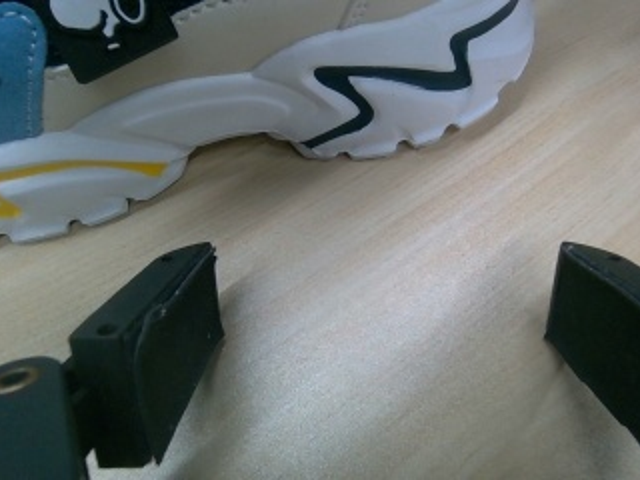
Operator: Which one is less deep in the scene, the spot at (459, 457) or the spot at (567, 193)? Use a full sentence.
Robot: Comparing the spot at (459, 457) with the spot at (567, 193), the nearer to the camera is the spot at (459, 457).
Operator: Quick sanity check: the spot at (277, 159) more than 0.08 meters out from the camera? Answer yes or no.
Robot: yes
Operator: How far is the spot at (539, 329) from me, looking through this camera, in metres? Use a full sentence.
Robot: Relative to the camera, the spot at (539, 329) sits at a depth of 0.102 meters.
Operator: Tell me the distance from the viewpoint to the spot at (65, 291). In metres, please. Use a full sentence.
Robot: The z-distance from the camera to the spot at (65, 291) is 0.110 meters.
